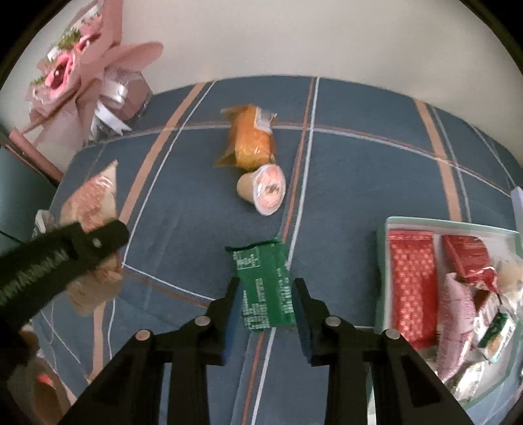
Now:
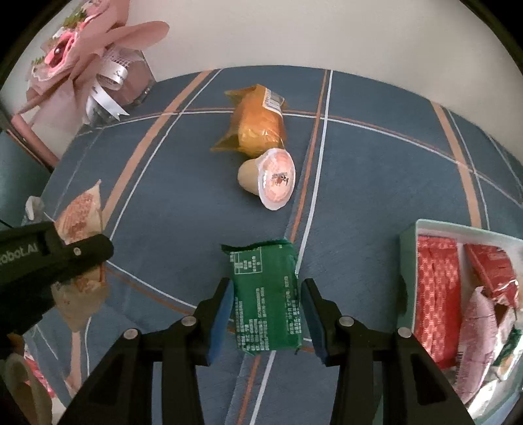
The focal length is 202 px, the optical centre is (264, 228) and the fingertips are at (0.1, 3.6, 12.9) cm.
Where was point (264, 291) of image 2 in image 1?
[262, 281]
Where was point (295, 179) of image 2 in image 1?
[285, 187]
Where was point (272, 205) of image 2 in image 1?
[266, 211]
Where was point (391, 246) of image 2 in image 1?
[369, 240]
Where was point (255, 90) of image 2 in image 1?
[247, 110]
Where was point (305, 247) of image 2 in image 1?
[295, 244]
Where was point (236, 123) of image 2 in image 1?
[232, 142]
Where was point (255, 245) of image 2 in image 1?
[252, 245]
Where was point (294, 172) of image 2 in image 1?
[284, 181]
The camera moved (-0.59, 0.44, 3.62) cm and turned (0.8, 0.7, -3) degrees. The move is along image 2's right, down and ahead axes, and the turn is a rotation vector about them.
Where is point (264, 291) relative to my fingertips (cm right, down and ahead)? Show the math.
Same point in image 1: (262, 281)
Lens distortion: small
Without the rotation = (262, 281) rotated by (-0.8, -0.7, 3) degrees = (257, 284)
Disparity in x = 257 - 264 = -7 px, too small to triangulate
Depth ≈ 12.7 cm
Right of the camera = (x - centre x) · depth / focal length = (264 - 264) · 12.7 / 202 = 0.0 cm
Down from the camera = (y - centre y) · depth / focal length = (291 - 228) · 12.7 / 202 = 4.0 cm
From the fingertips = (right, down, depth) - fingertips = (0.0, 4.0, 12.7) - (0.1, 3.6, 12.9) = (-0.1, 0.4, -0.2) cm
Between the fingers? yes
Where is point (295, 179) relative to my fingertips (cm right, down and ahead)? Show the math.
Same point in image 1: (285, 187)
Lens distortion: small
Without the rotation = (285, 187) rotated by (-0.8, -0.7, 3) degrees = (284, 191)
Disparity in y = 191 - 179 = 12 px
Pixels from centre = 191 - 228 = -37 px
Depth = (focal length · move down - pixels from centre · move ahead) / disparity = (202 · 0.44 - (-37) · 3.62) / 12 = (88.88 - (-133.94)) / 12 = 222.82 / 12 = 18.6 cm
Right of the camera ≈ 3.0 cm
Down from the camera ≈ -4.6 cm
From the fingertips = (right, down, depth) - fingertips = (3.0, -4.6, 18.6) - (0.1, 3.6, 12.9) = (2.9, -8.2, 5.7) cm
Between the fingers? no
